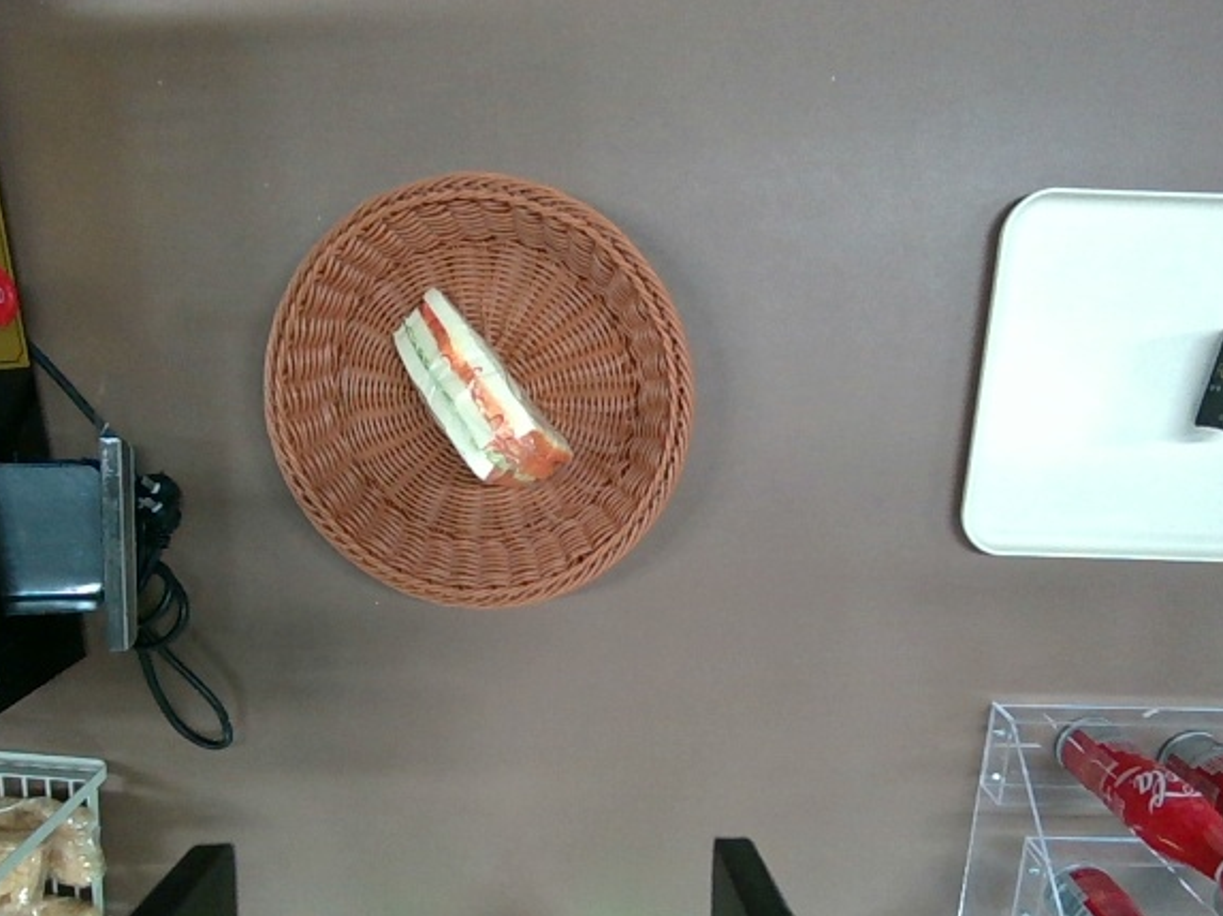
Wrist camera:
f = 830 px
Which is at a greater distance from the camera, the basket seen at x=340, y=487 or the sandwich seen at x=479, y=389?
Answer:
The basket, it's more distant.
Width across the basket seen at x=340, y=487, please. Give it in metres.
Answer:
About 0.291m, judging by the image.
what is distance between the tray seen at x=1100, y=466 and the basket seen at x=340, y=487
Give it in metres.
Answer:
approx 0.570m
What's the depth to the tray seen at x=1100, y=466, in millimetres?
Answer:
About 625mm from the camera.
